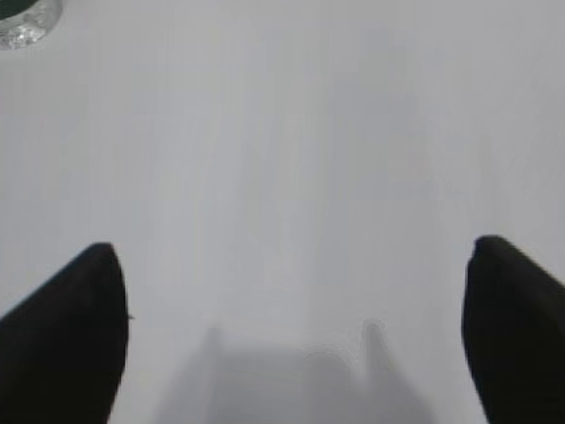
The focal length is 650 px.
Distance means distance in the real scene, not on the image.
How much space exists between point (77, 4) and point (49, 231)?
0.160 metres

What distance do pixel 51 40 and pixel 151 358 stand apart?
207 millimetres

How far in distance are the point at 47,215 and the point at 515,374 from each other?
0.880 ft

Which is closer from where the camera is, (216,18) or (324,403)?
(324,403)

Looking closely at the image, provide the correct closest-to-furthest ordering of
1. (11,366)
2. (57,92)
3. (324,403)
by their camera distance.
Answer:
(11,366), (324,403), (57,92)

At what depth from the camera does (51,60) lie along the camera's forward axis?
0.376 m

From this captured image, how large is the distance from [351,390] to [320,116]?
142 millimetres

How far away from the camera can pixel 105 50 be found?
1.240 feet

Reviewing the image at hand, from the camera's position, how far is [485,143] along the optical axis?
1.078 feet

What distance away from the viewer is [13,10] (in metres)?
0.360

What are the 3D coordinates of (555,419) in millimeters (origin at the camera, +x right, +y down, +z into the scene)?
(35, 27, 87)

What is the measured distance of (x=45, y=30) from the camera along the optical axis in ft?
1.264

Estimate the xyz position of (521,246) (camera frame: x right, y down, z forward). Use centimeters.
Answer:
(10.9, 1.5, 29.8)

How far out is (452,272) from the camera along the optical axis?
29.4 cm

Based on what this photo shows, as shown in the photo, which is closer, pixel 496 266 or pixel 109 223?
pixel 496 266

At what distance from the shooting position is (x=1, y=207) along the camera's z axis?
326mm

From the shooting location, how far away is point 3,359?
0.084 m

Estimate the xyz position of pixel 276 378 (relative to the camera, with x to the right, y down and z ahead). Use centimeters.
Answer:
(-0.2, 6.7, 27.6)

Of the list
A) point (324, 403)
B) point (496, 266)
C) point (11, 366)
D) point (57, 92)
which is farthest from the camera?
point (57, 92)

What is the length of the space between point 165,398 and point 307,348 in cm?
6.0

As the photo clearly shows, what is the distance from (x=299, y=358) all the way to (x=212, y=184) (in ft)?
0.318

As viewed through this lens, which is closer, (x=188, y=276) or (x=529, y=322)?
(x=529, y=322)

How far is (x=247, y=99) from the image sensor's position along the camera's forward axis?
353mm
